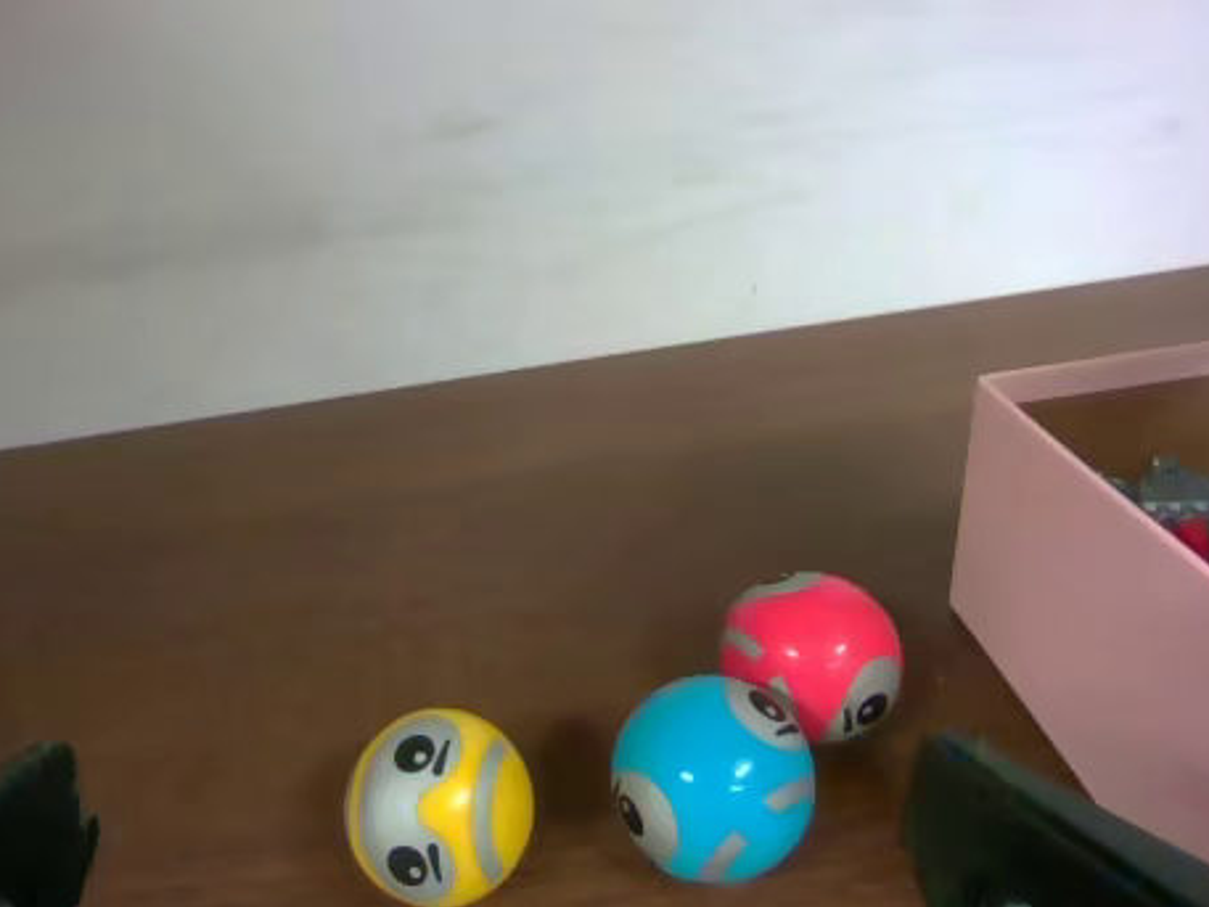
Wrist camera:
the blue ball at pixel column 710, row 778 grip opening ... 0.056 m
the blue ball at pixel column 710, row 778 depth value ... 0.233 m
